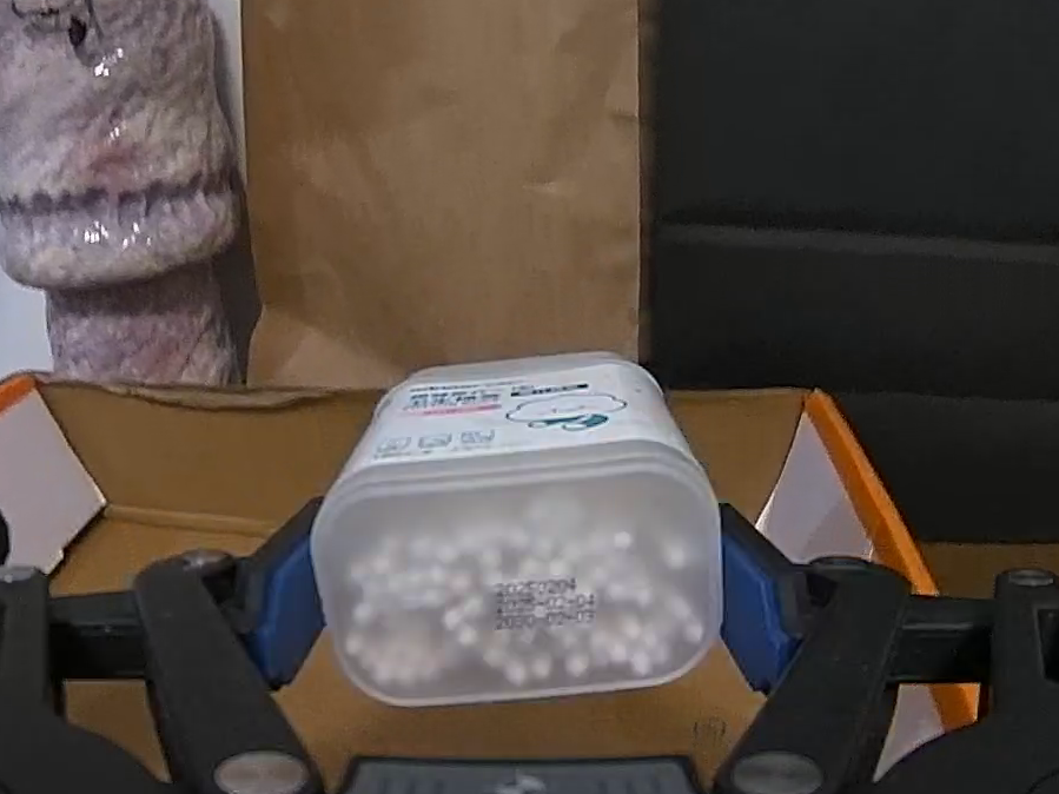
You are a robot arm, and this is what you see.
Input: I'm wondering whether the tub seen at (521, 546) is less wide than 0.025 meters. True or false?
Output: false
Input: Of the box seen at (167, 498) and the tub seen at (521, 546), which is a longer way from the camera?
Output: It's the box.
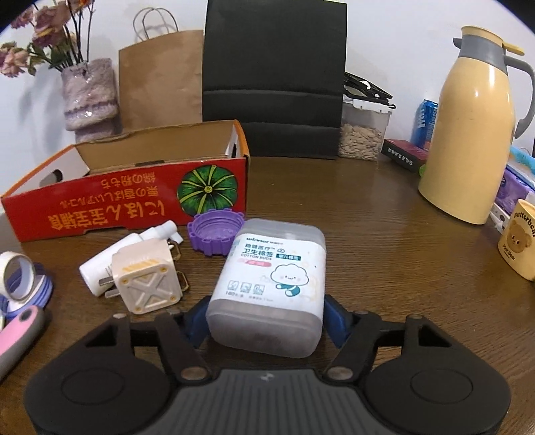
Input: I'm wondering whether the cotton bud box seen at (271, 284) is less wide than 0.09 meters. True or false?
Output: true
